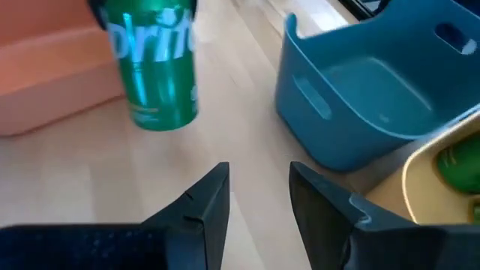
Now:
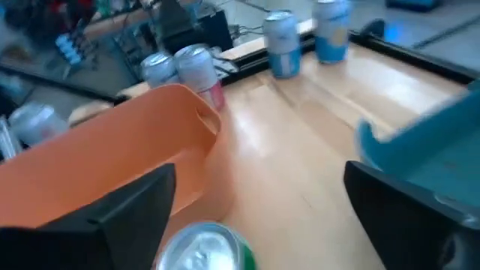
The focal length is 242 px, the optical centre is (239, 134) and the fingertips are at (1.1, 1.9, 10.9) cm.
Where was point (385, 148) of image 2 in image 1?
[303, 45]
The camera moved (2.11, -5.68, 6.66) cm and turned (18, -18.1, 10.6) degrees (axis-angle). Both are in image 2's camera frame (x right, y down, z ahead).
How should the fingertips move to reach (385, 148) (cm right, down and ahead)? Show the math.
In image 1: (303, 45)
Lens distortion: small
Corrected for the turn = (303, 45) rotated by (-18, 18.1, -10.6) degrees = (374, 101)
Shift in y = 101 - 148 = -47 px
Pixels from centre = 101 - 134 = -33 px
Depth = (focal length * move down - pixels from centre * move ahead) / shift = (242 * (-5.68) - (-33) * 6.66) / (-47) = (-1374.56 - (-219.78)) / (-47) = -1154.78 / (-47) = 24.6 cm
Right of the camera ≈ 15.1 cm
Down from the camera ≈ 1.4 cm
From the fingertips = (right, down, depth) - fingertips = (15.1, 1.4, 24.6) - (1.1, 1.9, 10.9) = (14.0, -0.5, 13.7) cm
Is that point where the fingertips would close? no
